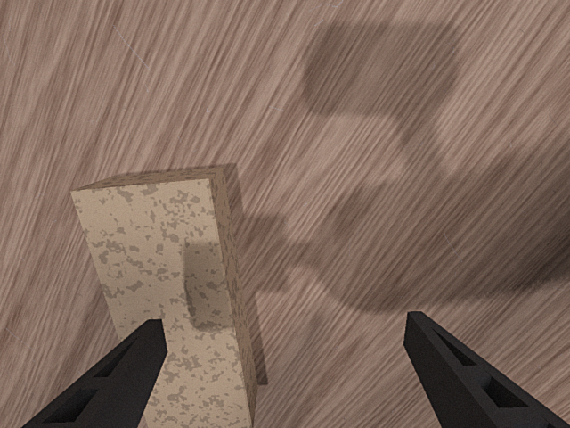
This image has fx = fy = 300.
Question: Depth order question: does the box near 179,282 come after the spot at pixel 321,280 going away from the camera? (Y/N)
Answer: N

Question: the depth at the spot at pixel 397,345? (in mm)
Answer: 159 millimeters

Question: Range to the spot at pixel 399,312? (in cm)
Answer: 15.2 centimeters

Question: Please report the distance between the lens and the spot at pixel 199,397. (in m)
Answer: 0.136 meters

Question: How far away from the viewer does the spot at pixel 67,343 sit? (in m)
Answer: 0.161 meters

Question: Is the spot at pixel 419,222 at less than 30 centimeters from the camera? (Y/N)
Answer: Y

